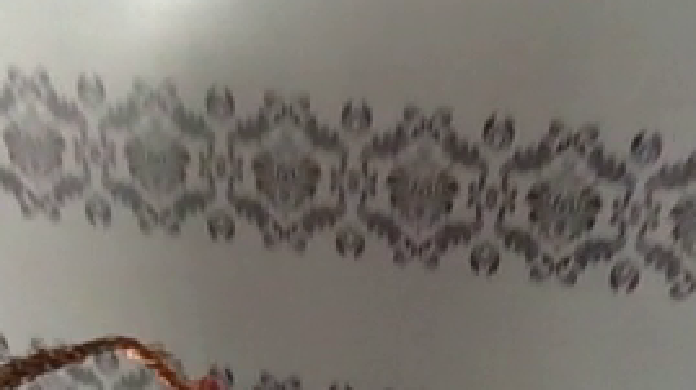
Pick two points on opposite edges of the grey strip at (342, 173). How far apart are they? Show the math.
Actual size ≈ 6.4 cm
Edge pixels: (335, 249), (350, 105)
Apparent size = sqrt((350 - 335)^2 + (249 - 105)^2) = 145 px
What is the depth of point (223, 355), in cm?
49.2
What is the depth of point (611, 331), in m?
0.44
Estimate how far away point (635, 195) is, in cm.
41.6
